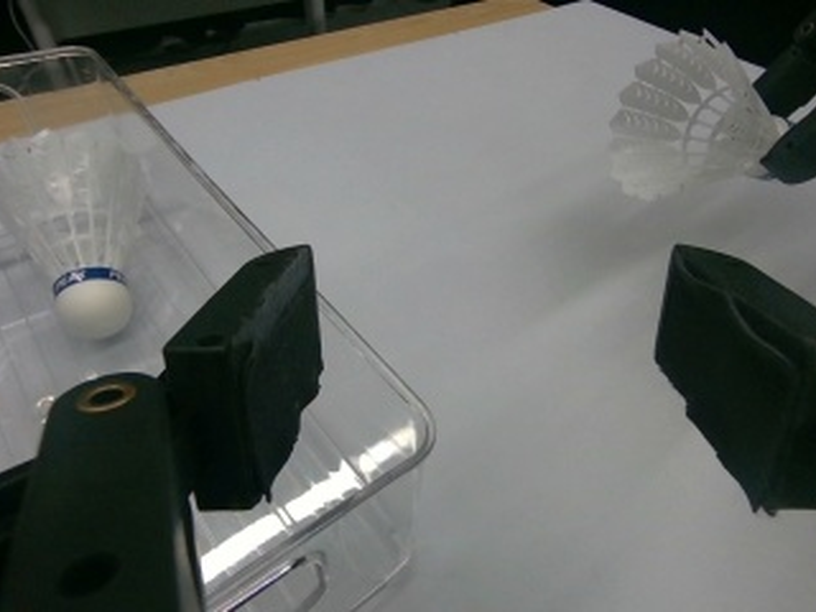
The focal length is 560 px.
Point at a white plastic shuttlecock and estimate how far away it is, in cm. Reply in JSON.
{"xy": [697, 131], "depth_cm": 23.2}
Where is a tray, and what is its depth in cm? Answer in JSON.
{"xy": [307, 554], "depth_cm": 11.3}
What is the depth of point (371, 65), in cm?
45.1
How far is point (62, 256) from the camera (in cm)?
21.6
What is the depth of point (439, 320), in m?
0.257
